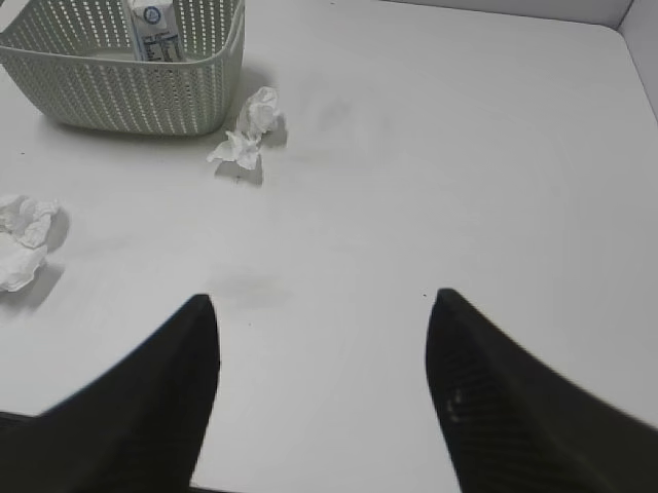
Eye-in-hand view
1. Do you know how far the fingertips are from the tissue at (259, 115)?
approx. 37.1 cm
